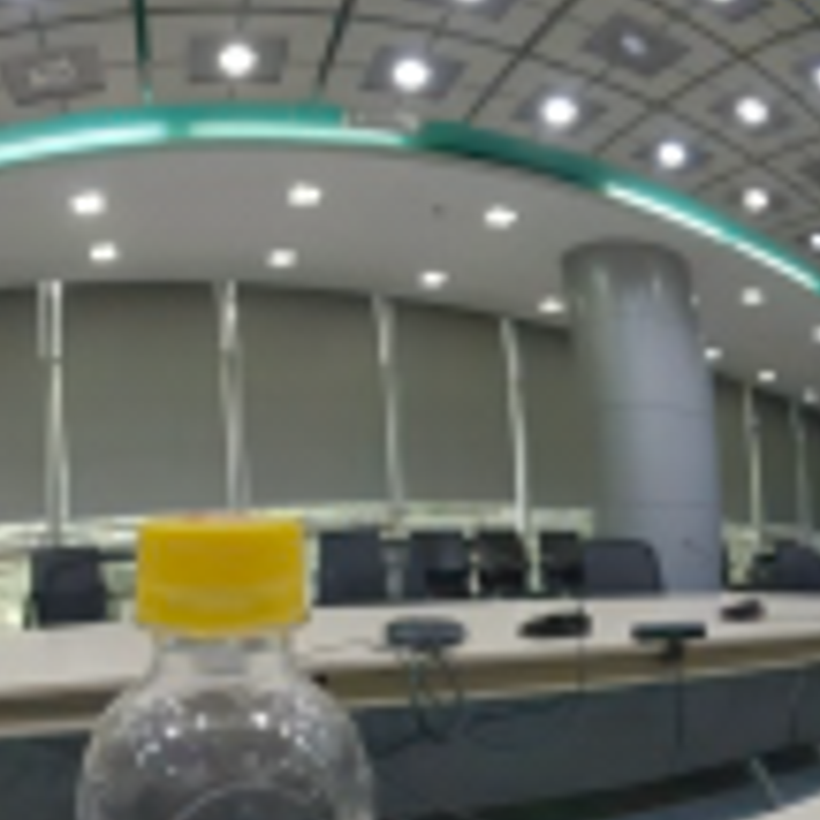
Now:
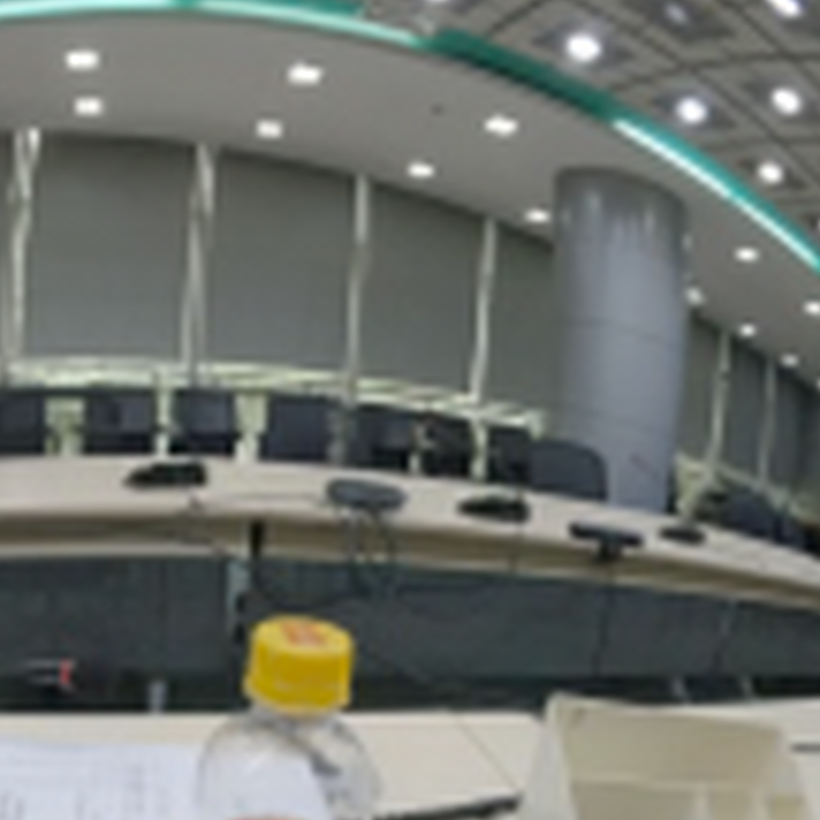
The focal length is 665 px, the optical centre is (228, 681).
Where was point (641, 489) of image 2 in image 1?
[696, 572]
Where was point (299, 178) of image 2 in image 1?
[319, 305]
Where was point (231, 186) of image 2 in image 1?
[254, 321]
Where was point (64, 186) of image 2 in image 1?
[92, 337]
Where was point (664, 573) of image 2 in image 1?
[731, 657]
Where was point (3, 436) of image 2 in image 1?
[61, 600]
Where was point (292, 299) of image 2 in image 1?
[329, 433]
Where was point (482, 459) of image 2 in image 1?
[536, 570]
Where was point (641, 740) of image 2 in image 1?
out of view
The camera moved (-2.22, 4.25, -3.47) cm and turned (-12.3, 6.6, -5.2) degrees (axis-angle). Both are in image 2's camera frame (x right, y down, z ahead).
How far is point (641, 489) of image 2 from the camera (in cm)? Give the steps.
Same point in image 1: (696, 572)
Lens distortion: too large to triangulate
Estimated depth ≈ 361.5 cm
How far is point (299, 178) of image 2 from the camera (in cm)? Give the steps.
Same point in image 1: (319, 305)
Lens distortion: too large to triangulate
Estimated depth ≈ 414.2 cm
